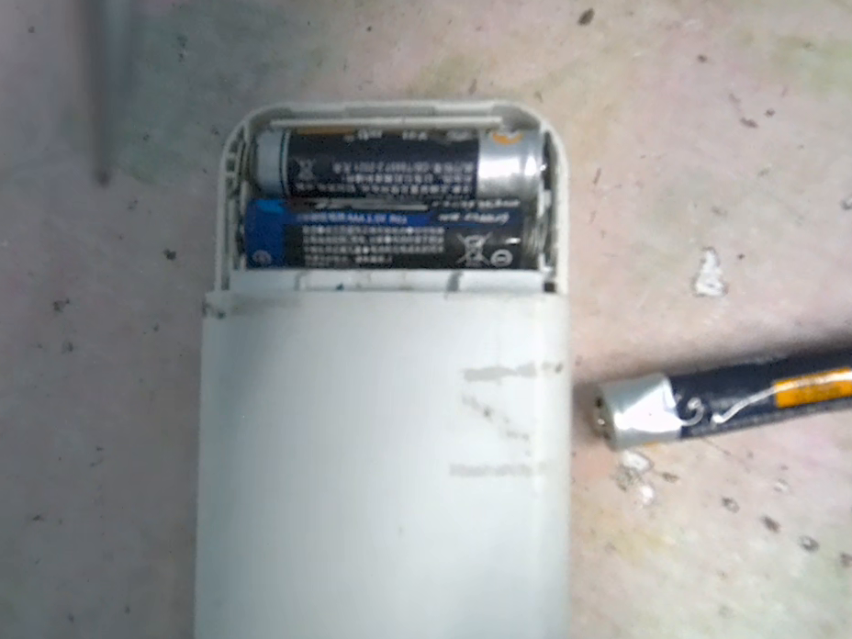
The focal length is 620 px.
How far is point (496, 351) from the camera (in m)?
0.09
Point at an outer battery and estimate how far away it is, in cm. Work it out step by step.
Location: (295, 234)
Edges: (243, 234), (534, 235)
Size in pixels = √((534 − 243)² + (235 − 234)²) = 291 px
Actual size ≈ 4.5 cm
Depth = focal length × actual size / size in pixels = 620 × 4.5 / 291 = 9.6 cm
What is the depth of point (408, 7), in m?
0.11
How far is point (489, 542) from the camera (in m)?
0.08
